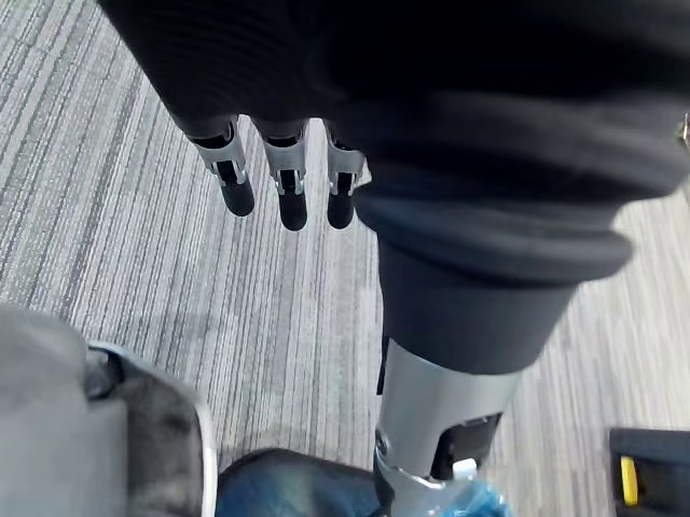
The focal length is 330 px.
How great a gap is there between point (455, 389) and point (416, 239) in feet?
0.132

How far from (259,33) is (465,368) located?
0.077 metres

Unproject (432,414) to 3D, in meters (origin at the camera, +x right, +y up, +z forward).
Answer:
(0.021, -0.039, 0.087)

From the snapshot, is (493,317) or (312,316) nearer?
(493,317)

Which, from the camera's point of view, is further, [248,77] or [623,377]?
[623,377]

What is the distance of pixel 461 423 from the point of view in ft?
0.283

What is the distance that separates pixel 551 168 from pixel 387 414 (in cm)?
8.0

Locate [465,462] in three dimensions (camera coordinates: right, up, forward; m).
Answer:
(0.035, -0.060, 0.101)

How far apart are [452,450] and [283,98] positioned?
0.341ft

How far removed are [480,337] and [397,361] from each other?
22 mm

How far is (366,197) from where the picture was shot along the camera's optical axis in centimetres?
6.9

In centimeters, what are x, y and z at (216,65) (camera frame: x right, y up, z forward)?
(-2.7, 4.1, 6.5)

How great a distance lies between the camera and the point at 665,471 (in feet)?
2.914

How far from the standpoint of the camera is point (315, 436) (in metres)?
0.468

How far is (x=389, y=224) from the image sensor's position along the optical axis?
6.5 cm

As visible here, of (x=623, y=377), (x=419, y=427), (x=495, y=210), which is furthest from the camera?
(x=623, y=377)

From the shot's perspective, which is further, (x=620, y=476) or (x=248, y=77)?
(x=620, y=476)

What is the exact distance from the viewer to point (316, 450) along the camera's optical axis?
466 mm

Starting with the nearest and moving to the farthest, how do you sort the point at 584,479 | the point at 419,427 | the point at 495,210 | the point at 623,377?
the point at 495,210
the point at 419,427
the point at 584,479
the point at 623,377

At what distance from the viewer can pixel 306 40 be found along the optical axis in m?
0.053

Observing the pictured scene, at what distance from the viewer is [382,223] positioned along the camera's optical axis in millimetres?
66

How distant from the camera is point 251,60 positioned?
61 millimetres
